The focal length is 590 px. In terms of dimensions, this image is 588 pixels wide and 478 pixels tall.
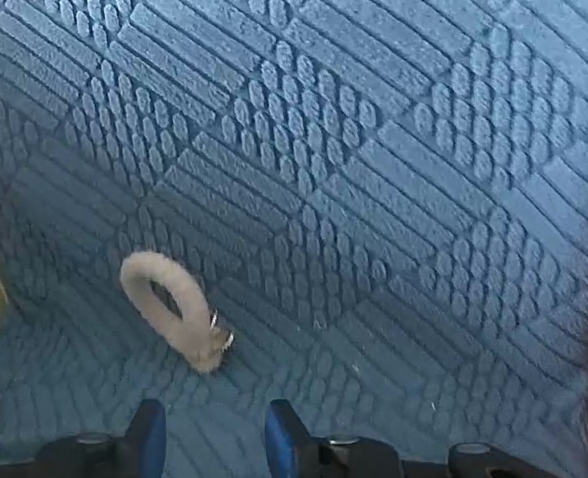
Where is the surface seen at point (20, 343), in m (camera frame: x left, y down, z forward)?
(0.174, 0.066, 0.348)

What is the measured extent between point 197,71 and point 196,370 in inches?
6.23

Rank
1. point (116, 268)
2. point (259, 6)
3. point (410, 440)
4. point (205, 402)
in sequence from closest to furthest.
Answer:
point (259, 6), point (410, 440), point (205, 402), point (116, 268)

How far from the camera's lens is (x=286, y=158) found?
281mm

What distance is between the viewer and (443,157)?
25.4 centimetres

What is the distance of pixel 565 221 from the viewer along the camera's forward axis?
0.790 ft

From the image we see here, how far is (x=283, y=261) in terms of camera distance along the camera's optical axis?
31.0cm

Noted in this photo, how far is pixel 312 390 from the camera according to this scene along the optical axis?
0.30 m

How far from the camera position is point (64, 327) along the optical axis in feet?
1.15

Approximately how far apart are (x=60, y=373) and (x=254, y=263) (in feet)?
0.43

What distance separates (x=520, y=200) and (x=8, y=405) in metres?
0.29

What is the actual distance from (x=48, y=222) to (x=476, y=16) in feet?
0.83

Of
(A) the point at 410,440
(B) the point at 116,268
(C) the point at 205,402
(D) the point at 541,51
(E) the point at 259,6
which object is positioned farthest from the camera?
(B) the point at 116,268

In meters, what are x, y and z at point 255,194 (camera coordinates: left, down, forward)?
(0.019, -0.022, 0.295)

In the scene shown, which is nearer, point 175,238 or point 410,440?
point 410,440

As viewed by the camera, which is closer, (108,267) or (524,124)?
(524,124)

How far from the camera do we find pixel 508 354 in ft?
0.93

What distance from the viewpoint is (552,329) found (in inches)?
10.50

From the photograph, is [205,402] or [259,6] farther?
[205,402]

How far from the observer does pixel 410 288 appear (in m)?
0.29

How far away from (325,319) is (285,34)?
0.15 m

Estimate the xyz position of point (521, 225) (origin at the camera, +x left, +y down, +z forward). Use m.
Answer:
(-0.102, -0.007, 0.253)

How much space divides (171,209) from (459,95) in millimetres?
158
